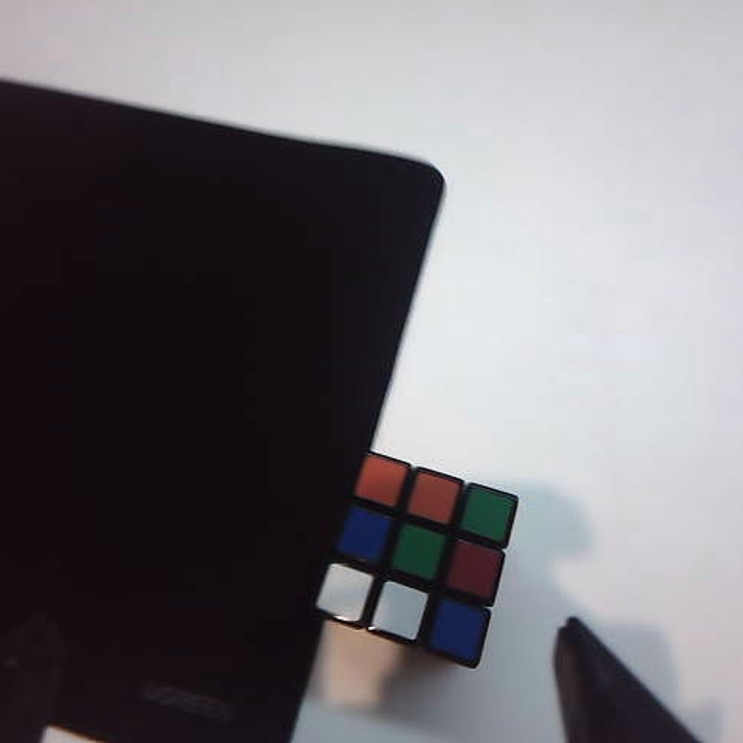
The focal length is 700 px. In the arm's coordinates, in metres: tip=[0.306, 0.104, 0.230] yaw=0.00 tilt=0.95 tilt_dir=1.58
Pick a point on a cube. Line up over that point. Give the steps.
Cube: at (418, 554)
Spot straight below the gripper: (361, 662)
Offset right in the image ~ 0.021 m
Offset up in the image ~ 0.033 m
Image right, in the arm's axes = (cos(yaw), sin(yaw)) = (cos(0.00), sin(0.00)) = (1.000, 0.000)
Image up, in the arm's axes = (-sin(yaw), cos(yaw)) = (0.000, 1.000)
Move = offset right * image right + offset up * image up = 0.021 * (1.000, 0.000) + 0.033 * (0.000, 1.000) = (0.021, 0.033) m
Target = tip + move = (0.306, 0.104) + (0.021, 0.033) = (0.327, 0.137) m
Length of the move = sqrt(0.021**2 + 0.033**2) = 0.039 m
Already lined up (within 0.02 m)? 0.039 >= 0.02, so no
